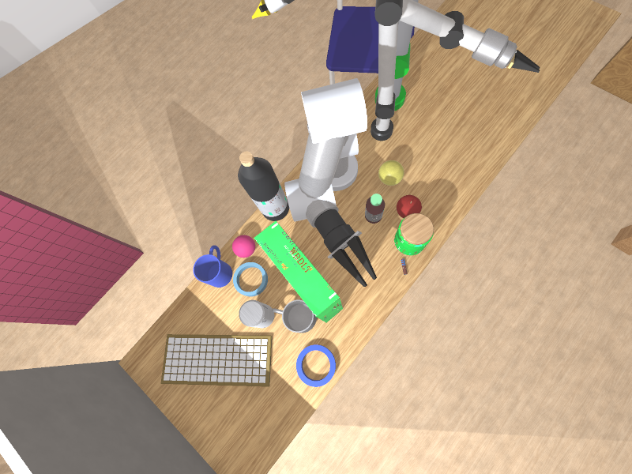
Input: Which sits in front relative to the camera, the bottle at 263,186 or the ball at 243,246?
Output: The bottle is in front.
Input: What is the direct line distance between the box at 299,272 and the ball at 243,246?
Output: 321 mm
Input: whats closer to the camera the point at 352,447 or the box at 299,272
Output: The box at 299,272, by the look of it.
Input: Who's farther from the camera here, the point at 335,396 or the jar at 414,234?
Output: The farther one is the point at 335,396.
Input: What's the spatial distance between the jar at 414,234 and the point at 352,447?
Output: About 1332 mm apart.
